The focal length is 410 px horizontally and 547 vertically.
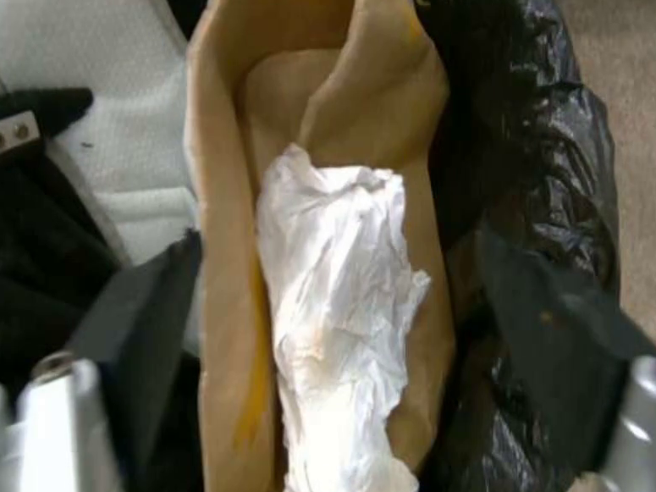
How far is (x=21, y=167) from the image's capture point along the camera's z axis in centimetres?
18.3

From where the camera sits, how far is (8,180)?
0.574ft

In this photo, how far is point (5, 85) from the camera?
17.7cm

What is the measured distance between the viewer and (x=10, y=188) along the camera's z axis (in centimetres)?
17.6

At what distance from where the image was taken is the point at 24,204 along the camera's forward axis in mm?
181
